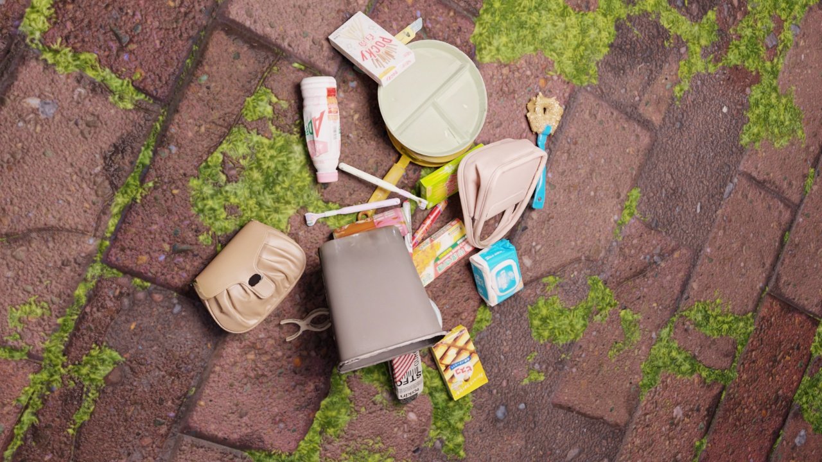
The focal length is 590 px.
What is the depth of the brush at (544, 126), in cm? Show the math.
Opposite edges: (555, 97), (531, 206)
Actual span across the line of sight ≈ 24.4 cm
Span in the image = √((555 - 531)² + (206 - 97)²) = 112 px
Depth = focal length × actual span / span in the image = 590 × 24.4 / 112 = 128.5 cm
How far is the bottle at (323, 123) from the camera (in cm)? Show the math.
Opposite edges: (317, 76), (327, 182)
Actual span across the line of sight ≈ 20.5 cm
Span in the image = √((327 - 317)² + (182 - 76)²) = 106 px
Depth = focal length × actual span / span in the image = 590 × 20.5 / 106 = 114.1 cm
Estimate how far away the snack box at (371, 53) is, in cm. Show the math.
Opposite edges: (343, 23), (402, 71)
Actual span across the line of sight ≈ 14.5 cm
Span in the image = √((402 - 343)² + (71 - 23)²) = 76 px
Depth = focal length × actual span / span in the image = 590 × 14.5 / 76 = 112.6 cm
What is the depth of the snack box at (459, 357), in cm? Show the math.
Opposite edges: (446, 334), (470, 392)
Actual span across the line of sight ≈ 13.7 cm
Span in the image = √((470 - 446)² + (392 - 334)²) = 63 px
Depth = focal length × actual span / span in the image = 590 × 13.7 / 63 = 128.3 cm
